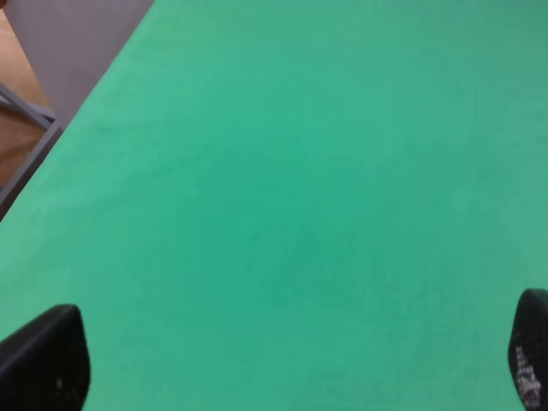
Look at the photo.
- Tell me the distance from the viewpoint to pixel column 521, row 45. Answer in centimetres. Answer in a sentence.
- In camera coordinates, pixel column 521, row 45 has a depth of 50.2 cm.
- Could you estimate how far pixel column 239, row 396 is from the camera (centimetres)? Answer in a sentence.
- Looking through the camera, pixel column 239, row 396 is about 32.3 cm away.
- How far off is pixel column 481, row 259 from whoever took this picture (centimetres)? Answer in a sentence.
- The z-distance from the camera to pixel column 481, row 259 is 38.1 cm.
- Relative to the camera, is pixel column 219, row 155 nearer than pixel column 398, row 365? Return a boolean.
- False
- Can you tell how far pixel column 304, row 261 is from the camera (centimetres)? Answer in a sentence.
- From where the picture was taken, pixel column 304, row 261 is about 37.2 cm away.
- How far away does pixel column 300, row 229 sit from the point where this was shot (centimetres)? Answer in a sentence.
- Relative to the camera, pixel column 300, row 229 sits at a depth of 38.6 cm.
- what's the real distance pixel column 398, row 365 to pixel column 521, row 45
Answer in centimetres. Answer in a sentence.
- As the crow flies, pixel column 398, row 365 to pixel column 521, row 45 is 34.2 cm.
